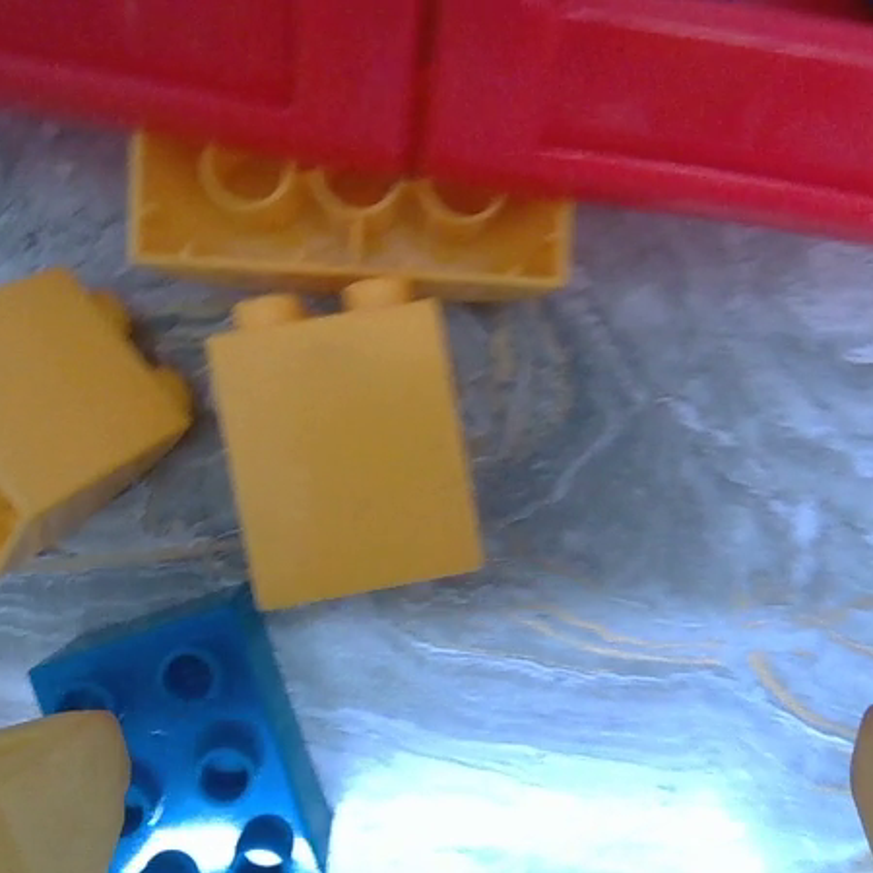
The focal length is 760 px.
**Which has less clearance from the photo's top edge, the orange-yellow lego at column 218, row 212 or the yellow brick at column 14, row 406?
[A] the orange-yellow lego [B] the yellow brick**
A

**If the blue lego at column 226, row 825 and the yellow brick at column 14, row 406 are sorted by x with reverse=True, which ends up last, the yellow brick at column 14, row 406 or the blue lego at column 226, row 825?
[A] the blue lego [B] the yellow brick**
B

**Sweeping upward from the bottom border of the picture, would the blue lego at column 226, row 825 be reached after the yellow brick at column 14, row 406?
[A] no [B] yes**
A

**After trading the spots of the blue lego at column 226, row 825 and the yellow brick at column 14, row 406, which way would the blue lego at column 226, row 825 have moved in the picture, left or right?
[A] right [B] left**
B

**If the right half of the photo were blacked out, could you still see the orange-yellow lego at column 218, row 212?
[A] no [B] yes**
B

